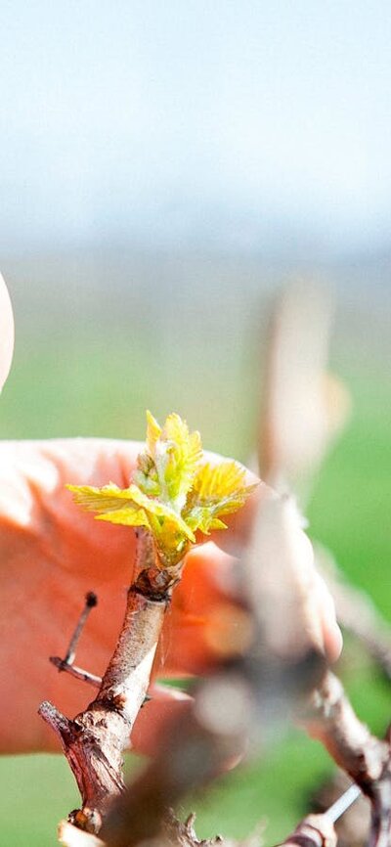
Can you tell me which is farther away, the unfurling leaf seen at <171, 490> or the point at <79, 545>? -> the point at <79, 545>
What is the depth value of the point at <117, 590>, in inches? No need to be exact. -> about 16 in
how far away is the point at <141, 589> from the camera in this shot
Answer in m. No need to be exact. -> about 0.36 m
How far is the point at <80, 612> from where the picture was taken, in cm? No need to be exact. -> about 43 cm
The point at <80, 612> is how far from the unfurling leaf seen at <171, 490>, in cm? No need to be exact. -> about 10 cm
